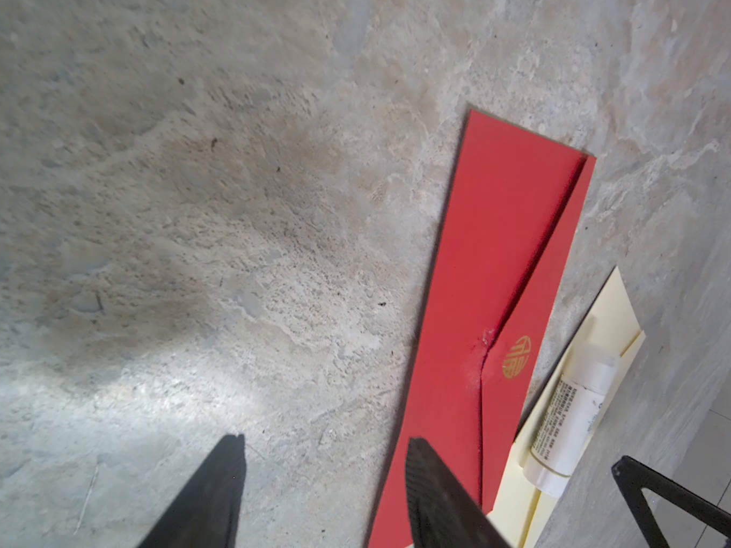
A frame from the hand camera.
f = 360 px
**How much distance separates the camera from the white glue stick?
A) 65.7 centimetres
B) 106.2 centimetres
C) 40.6 centimetres
D) 25.1 centimetres**
D

**How much distance separates the camera from the red envelope?
A) 17.3 centimetres
B) 4.4 centimetres
C) 2.2 centimetres
D) 8.7 centimetres**
A

**Can u tell how long the white glue stick is
A) 7.7 centimetres
B) 11.0 centimetres**
B

